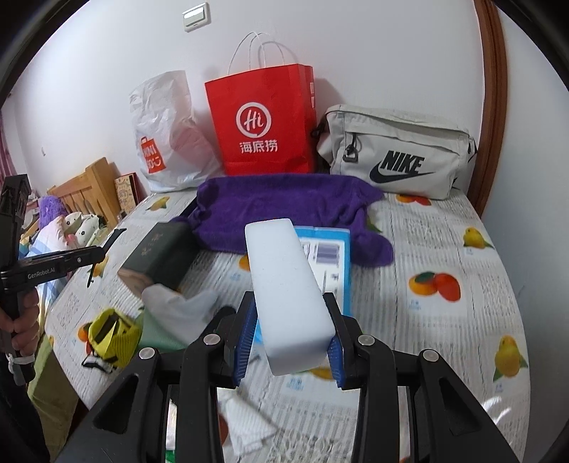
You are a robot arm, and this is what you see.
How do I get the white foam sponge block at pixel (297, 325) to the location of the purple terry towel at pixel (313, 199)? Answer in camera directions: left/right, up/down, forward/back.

Right: 4.4 centimetres / up: 11.8 centimetres / forward: 34.0 centimetres

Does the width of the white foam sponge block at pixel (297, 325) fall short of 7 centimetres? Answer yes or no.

Yes

